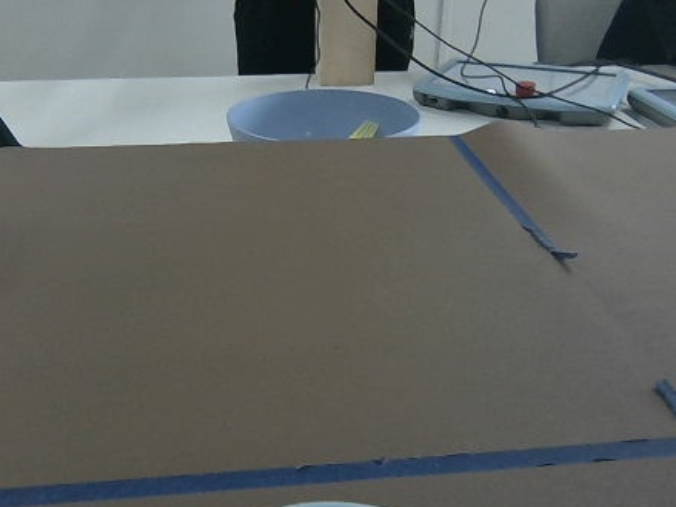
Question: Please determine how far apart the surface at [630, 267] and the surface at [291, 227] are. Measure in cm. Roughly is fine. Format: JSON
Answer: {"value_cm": 21}

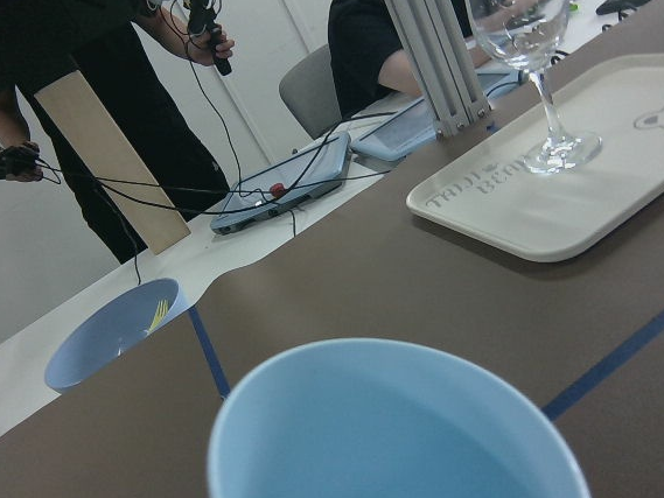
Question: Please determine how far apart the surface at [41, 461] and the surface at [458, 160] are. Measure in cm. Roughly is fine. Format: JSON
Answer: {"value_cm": 50}

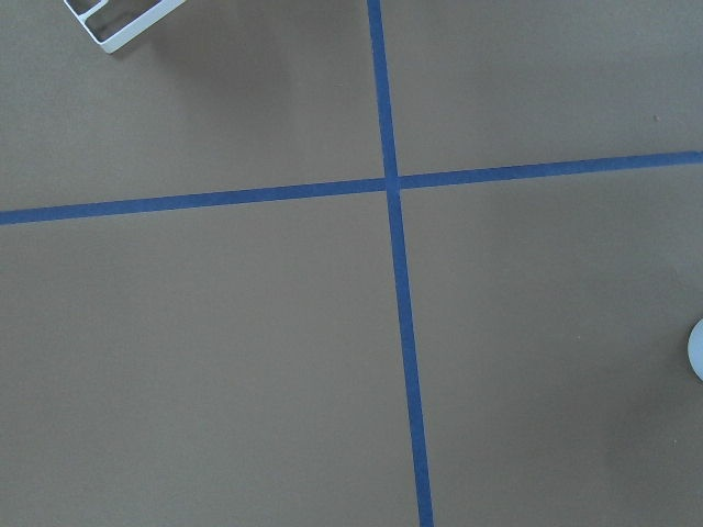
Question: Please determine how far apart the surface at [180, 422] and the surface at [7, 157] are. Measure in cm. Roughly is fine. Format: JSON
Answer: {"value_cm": 24}

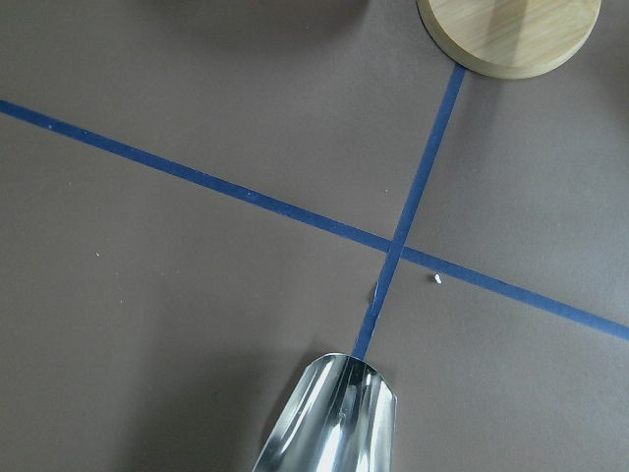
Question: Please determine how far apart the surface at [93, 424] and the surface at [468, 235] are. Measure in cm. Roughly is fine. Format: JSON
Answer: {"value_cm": 32}

